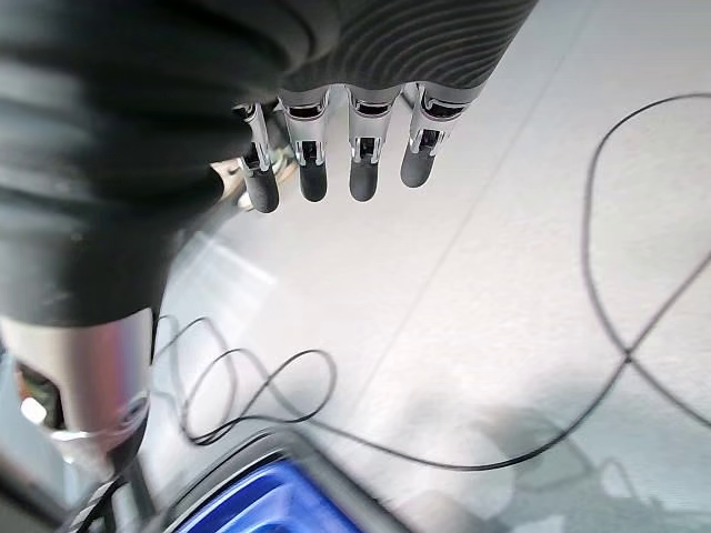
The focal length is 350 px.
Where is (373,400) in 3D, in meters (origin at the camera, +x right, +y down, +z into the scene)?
(0.062, 0.199, 0.586)

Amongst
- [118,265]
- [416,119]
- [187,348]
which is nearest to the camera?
[118,265]

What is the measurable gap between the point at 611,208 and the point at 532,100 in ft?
1.154

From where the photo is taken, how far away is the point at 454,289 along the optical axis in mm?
619

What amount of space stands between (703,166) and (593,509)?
500 mm

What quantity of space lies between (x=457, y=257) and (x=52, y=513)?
0.694 meters

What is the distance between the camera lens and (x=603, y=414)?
405mm

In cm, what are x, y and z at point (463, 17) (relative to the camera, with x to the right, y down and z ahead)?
(2.4, -5.0, 6.7)

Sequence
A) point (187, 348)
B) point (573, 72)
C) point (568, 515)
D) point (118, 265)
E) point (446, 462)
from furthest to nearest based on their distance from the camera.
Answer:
1. point (187, 348)
2. point (573, 72)
3. point (446, 462)
4. point (568, 515)
5. point (118, 265)

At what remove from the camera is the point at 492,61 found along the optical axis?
3.42 inches

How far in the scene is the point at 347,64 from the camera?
78 mm

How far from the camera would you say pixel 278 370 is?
75.4cm

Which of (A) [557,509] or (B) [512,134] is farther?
(B) [512,134]

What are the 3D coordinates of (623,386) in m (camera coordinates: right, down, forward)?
(0.335, 0.124, 0.409)

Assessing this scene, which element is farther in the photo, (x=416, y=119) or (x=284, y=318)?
(x=284, y=318)

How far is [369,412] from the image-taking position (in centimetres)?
57.7

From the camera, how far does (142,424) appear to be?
0.078 m

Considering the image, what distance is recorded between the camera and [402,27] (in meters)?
0.069

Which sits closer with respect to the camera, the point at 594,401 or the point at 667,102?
the point at 594,401

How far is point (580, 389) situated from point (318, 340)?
1.485 feet

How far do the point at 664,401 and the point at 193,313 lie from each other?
107.1 cm

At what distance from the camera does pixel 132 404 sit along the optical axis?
6.9 centimetres

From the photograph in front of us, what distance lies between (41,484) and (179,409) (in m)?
0.435
